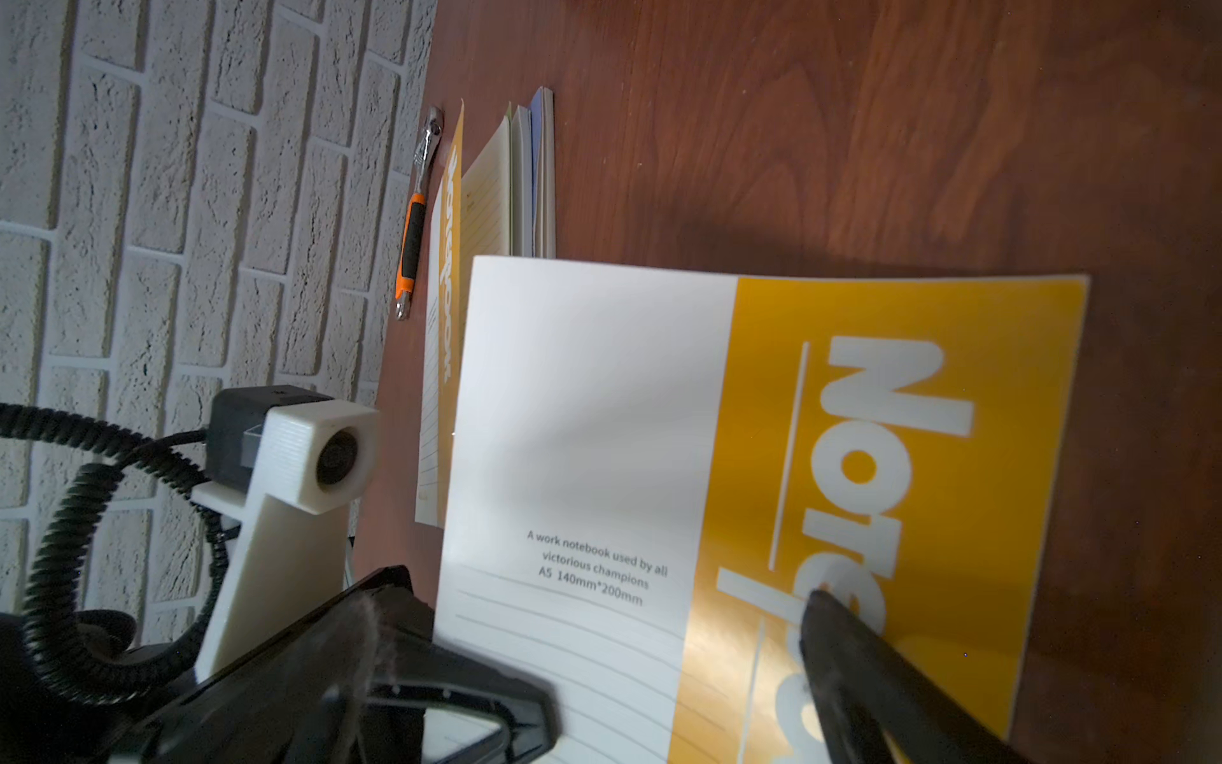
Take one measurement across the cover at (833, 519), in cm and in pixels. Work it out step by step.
Physical size ≈ 14.4 cm
Endpoints: (447, 507), (1044, 527)
Size in the image = sqrt((1044 - 447)^2 + (527 - 507)^2) = 597 px
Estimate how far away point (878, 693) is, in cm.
7.2
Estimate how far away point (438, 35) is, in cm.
47.8
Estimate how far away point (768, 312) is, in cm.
10.8
